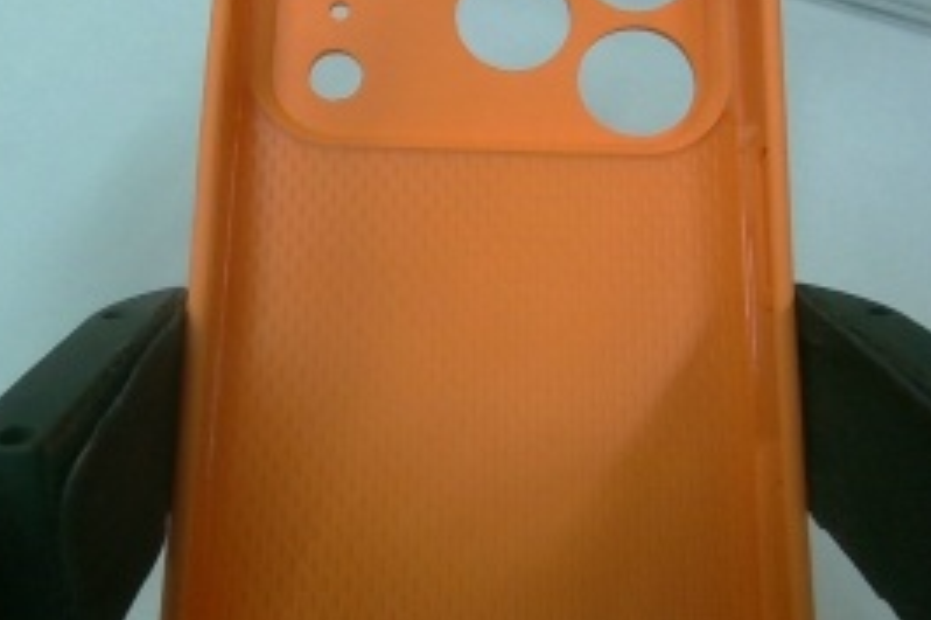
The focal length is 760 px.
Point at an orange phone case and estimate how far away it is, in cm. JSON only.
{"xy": [495, 502], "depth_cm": 8.7}
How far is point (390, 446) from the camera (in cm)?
8.9
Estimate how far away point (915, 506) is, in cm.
6.7
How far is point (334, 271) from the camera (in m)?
0.093
